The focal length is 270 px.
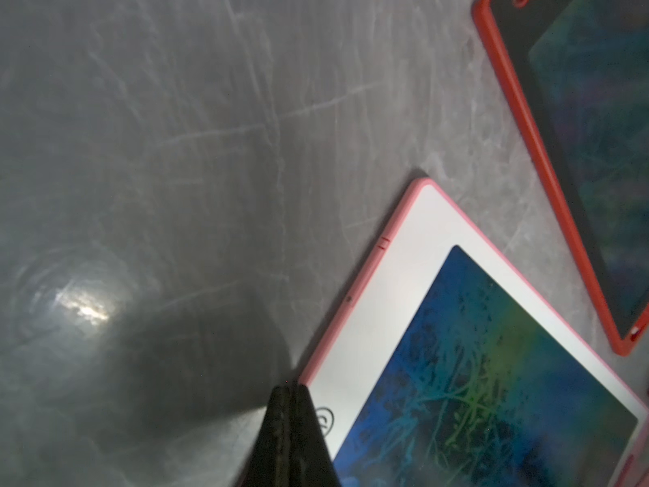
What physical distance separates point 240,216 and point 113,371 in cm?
5.6

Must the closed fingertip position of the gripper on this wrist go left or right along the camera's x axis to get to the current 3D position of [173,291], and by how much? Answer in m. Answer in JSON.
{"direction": "left", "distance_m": 0.037}

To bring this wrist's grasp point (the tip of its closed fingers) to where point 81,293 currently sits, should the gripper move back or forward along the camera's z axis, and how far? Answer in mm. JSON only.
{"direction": "back", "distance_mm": 26}

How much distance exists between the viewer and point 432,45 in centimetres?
10.3

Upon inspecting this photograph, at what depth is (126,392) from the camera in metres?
0.076

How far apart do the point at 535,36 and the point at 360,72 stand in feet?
0.274

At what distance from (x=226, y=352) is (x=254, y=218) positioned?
0.042 meters

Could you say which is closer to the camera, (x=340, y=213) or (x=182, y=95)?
(x=182, y=95)

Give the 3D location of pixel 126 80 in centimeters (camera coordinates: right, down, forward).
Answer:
(-5.2, -4.0, 6.6)

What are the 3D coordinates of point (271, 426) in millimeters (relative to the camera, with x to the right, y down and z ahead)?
(-14, 45, 71)

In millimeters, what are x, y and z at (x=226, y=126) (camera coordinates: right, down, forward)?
(-29, -32, 78)

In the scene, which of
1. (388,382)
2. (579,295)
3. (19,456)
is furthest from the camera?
(579,295)

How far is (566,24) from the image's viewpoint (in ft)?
0.415

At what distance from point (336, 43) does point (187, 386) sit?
114mm

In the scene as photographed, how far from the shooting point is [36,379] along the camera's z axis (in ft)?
0.219

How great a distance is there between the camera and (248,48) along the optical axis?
7.8cm

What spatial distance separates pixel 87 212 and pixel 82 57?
3.6 cm

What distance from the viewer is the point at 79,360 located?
0.070 metres

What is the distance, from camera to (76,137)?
0.208 ft

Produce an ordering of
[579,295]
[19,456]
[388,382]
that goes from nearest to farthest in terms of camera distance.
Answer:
[19,456], [388,382], [579,295]

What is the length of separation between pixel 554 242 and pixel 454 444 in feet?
0.350

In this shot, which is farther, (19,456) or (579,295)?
(579,295)

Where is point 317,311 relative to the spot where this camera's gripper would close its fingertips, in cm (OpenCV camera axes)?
(0.6, -2.7, 0.4)

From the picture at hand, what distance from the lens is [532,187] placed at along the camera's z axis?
0.452ft

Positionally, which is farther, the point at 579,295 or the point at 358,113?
the point at 579,295

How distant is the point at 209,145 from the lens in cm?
7.7

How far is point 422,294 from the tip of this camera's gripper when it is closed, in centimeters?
5.9
